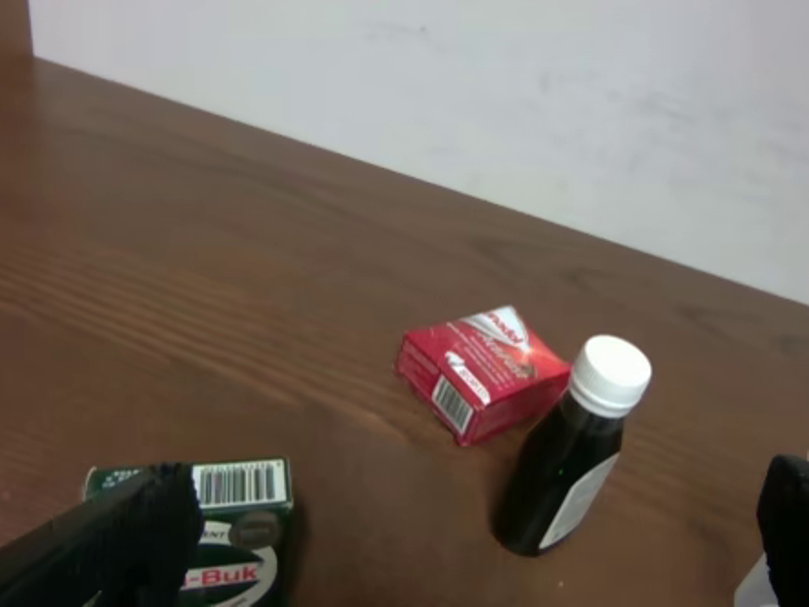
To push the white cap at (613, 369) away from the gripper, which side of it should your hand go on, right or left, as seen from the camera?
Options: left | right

left

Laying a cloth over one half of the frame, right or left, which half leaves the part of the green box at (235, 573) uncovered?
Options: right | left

right

